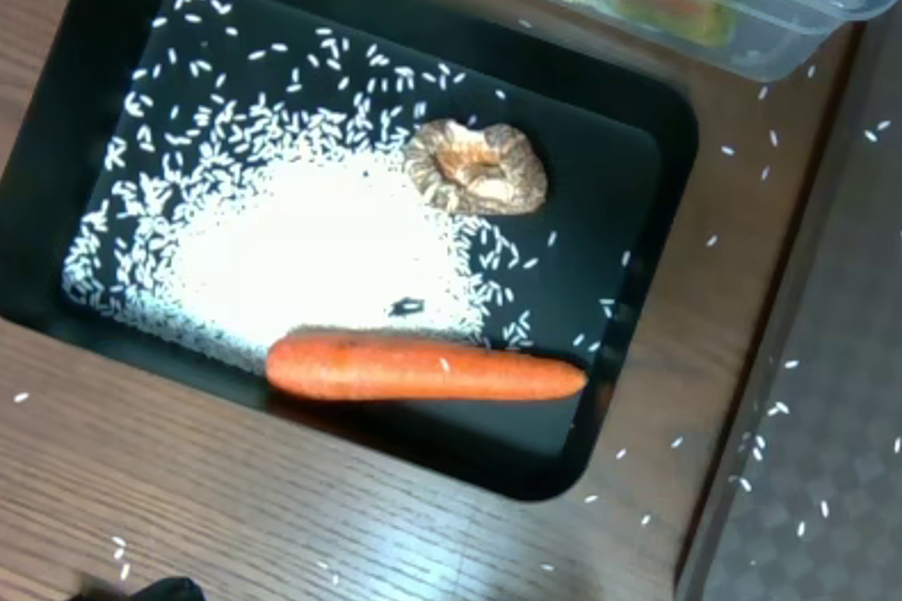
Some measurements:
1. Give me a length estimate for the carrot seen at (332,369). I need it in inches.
5.4 in.
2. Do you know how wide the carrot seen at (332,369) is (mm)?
25 mm.
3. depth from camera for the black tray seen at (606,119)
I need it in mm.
349 mm.
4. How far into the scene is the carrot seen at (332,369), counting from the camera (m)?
0.319 m.
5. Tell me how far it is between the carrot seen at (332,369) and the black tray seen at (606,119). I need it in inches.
6.7 in.
